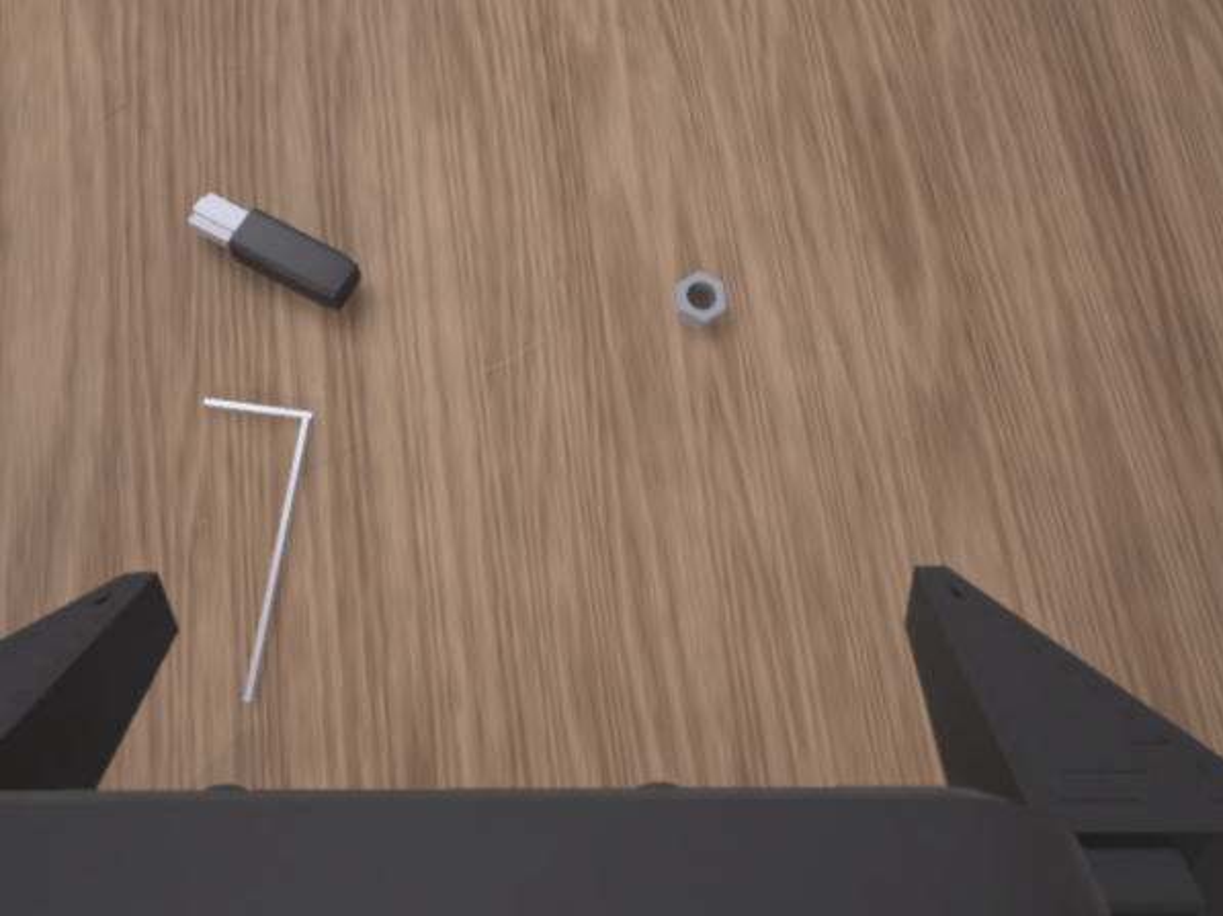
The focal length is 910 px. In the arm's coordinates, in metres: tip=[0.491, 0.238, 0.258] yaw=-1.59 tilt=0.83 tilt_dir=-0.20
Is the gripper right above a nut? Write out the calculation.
Nut: pixel (703, 287)
Going straight down, the gripper lands at: (502, 647)
Gap right in the image ~ 0.064 m
Gap up in the image ~ 0.121 m
Image right, in the arm's axes = (cos(yaw), sin(yaw)) = (cos(-1.59), sin(-1.59)) = (-0.019, -1.000)
Image up, in the arm's axes = (-sin(yaw), cos(yaw)) = (1.000, -0.019)
Move = gap right * image right + gap up * image up = 0.064 * (-0.019, -1.000) + 0.121 * (1.000, -0.019) = (0.120, -0.066) m
Goal = tip + move = (0.491, 0.238) + (0.120, -0.066) = (0.611, 0.172) m
Length of the move = sqrt(0.120**2 + (-0.066)**2) = 0.137 m
Lined up (within 0.02 m)? 0.137 >= 0.02, so no
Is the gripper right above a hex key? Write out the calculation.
Hex key: pixel (283, 525)
Going straight down, the gripper lands at: (502, 647)
Gap right in the image ~ -0.066 m
Gap up in the image ~ 0.035 m
Image right, in the arm's axes = (cos(yaw), sin(yaw)) = (cos(-1.59), sin(-1.59)) = (-0.019, -1.000)
Image up, in the arm's axes = (-sin(yaw), cos(yaw)) = (1.000, -0.019)
Move = gap right * image right + gap up * image up = -0.066 * (-0.019, -1.000) + 0.035 * (1.000, -0.019) = (0.036, 0.065) m
Goal = tip + move = (0.491, 0.238) + (0.036, 0.065) = (0.527, 0.303) m
Length of the move = sqrt(0.036**2 + 0.065**2) = 0.074 m
Lined up (within 0.02 m)? 0.074 >= 0.02, so no
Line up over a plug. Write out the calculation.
Plug: pixel (279, 251)
Going straight down, the gripper lands at: (502, 647)
Gap right in the image ~ -0.073 m
Gap up in the image ~ 0.118 m
Image right, in the arm's axes = (cos(yaw), sin(yaw)) = (cos(-1.59), sin(-1.59)) = (-0.019, -1.000)
Image up, in the arm's axes = (-sin(yaw), cos(yaw)) = (1.000, -0.019)
Move = gap right * image right + gap up * image up = -0.073 * (-0.019, -1.000) + 0.118 * (1.000, -0.019) = (0.119, 0.071) m
Goal = tip + move = (0.491, 0.238) + (0.119, 0.071) = (0.610, 0.309) m
Length of the move = sqrt(0.119**2 + 0.071**2) = 0.139 m
Lined up before the move (within 0.02 m)? 0.139 >= 0.02, so no
